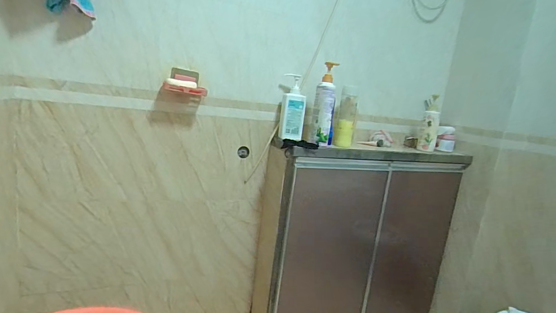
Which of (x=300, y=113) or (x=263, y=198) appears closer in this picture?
(x=300, y=113)

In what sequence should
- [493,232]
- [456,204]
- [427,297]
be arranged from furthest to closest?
[427,297]
[456,204]
[493,232]

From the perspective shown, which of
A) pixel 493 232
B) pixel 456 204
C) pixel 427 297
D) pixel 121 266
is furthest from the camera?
pixel 427 297

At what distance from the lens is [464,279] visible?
1.208m

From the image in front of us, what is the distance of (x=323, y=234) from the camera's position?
163.5 cm

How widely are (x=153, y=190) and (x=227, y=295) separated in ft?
1.609

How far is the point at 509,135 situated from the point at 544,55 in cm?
31.6

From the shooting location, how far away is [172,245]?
1068 millimetres

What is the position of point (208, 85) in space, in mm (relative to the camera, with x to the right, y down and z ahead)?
(-223, -226, 992)

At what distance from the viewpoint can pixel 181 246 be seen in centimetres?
107.9

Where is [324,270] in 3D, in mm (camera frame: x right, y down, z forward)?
(233, 572, 1551)

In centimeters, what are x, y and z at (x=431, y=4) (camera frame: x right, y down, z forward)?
(58.9, -58.2, 119.2)

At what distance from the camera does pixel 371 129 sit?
1.293 m

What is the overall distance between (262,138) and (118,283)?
0.678 meters

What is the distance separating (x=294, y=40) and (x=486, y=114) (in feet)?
2.676

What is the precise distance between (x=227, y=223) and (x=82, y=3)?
781 mm

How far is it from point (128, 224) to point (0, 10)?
25.69 inches

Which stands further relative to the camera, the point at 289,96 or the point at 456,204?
the point at 456,204

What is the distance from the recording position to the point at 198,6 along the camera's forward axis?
0.916m

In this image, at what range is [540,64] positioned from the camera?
109.2 centimetres

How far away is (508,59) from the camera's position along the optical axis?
1.194m

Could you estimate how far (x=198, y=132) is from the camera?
3.354 ft

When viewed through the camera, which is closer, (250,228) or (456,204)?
(250,228)
